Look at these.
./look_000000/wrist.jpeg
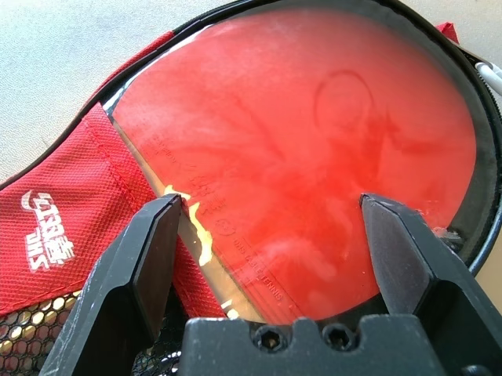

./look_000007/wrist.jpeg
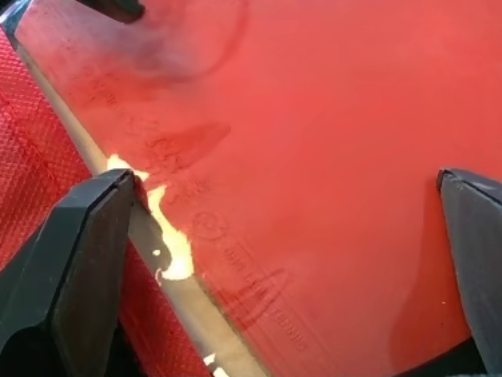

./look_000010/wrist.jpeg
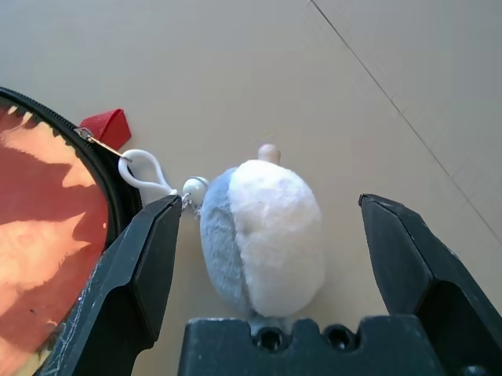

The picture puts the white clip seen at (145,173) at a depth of 185mm.
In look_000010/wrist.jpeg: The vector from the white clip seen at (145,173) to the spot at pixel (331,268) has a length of 131mm.
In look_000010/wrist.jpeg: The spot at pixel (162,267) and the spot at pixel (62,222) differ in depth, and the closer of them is the spot at pixel (162,267).
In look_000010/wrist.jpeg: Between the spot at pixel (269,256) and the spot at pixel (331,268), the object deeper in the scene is the spot at pixel (331,268).
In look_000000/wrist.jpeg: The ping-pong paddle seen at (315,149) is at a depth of 121mm.
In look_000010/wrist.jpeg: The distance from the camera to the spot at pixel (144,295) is 80mm.
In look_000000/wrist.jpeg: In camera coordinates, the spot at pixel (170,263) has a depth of 97mm.
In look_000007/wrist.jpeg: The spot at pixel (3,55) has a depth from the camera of 112mm.
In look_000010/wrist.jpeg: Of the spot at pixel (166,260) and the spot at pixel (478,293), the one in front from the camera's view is the spot at pixel (478,293).
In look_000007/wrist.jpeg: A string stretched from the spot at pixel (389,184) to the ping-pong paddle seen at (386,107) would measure 18mm.
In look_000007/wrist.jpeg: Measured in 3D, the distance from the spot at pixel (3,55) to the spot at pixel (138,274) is 56mm.
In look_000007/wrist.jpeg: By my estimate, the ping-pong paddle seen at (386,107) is 118mm from the camera.
